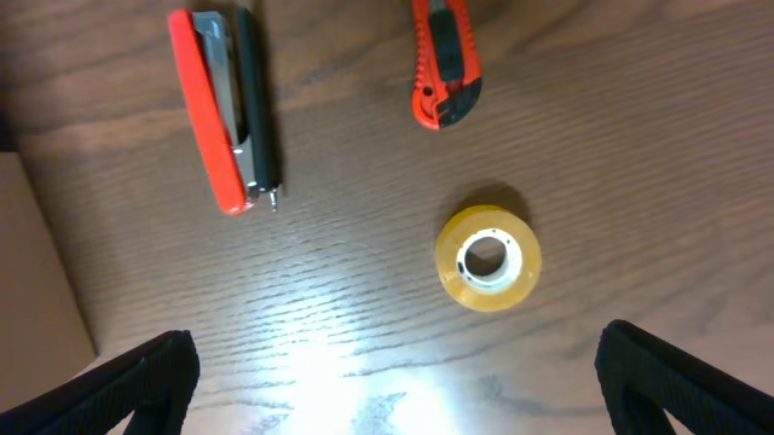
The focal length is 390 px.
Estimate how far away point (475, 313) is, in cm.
23.1
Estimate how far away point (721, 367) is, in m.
0.232
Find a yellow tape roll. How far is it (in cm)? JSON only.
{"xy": [487, 259], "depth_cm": 22.5}
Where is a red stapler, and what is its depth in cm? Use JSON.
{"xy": [224, 110], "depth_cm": 19.8}
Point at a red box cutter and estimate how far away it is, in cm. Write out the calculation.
Position in the image: (444, 67)
Edge pixels: (416, 64), (479, 64)
Apparent size = 479 - 416 = 63 px
Actual size ≈ 3.2 cm
Distance from the camera = focal length · actual size / apparent size = 390 · 3.2 / 63 = 19.8 cm
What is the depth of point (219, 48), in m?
0.194
